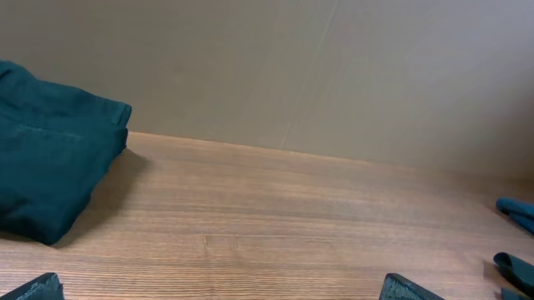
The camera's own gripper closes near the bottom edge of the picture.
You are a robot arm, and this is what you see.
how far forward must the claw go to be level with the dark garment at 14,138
0.265 m
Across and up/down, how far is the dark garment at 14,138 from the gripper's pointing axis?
left by 0.230 m, down by 0.050 m
